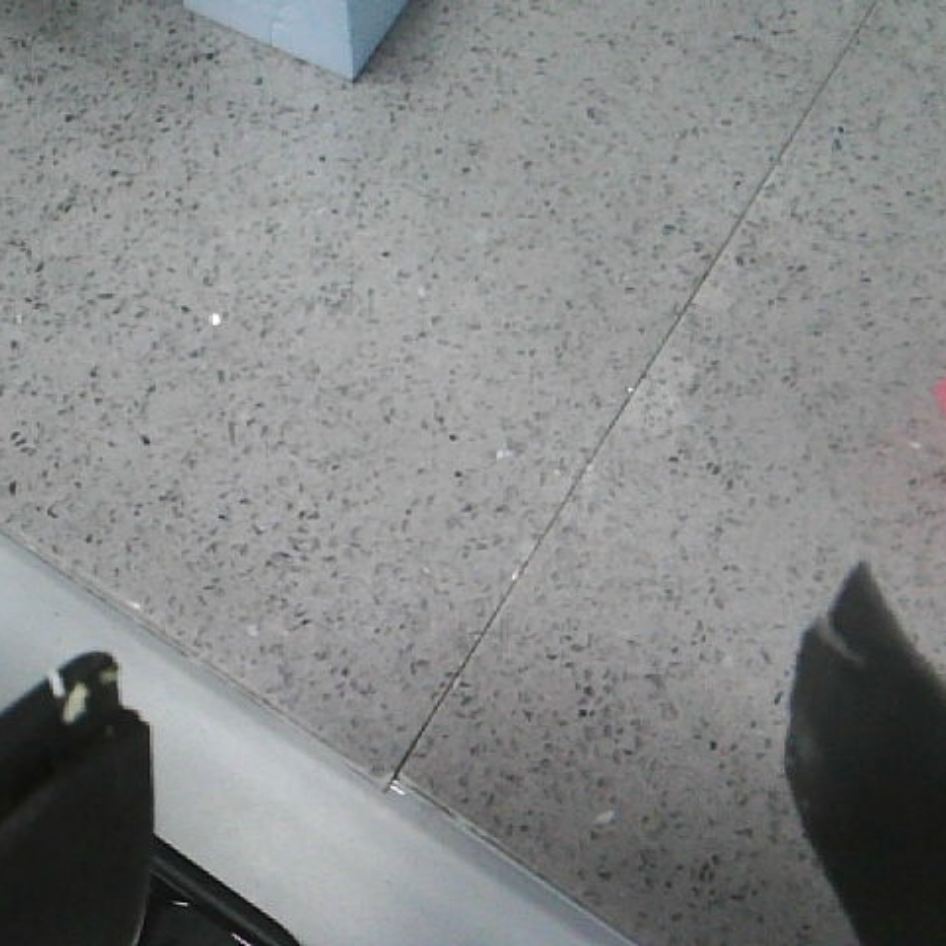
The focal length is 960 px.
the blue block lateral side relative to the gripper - Left.
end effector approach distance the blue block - 0.211 metres.
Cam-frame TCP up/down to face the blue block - Up.
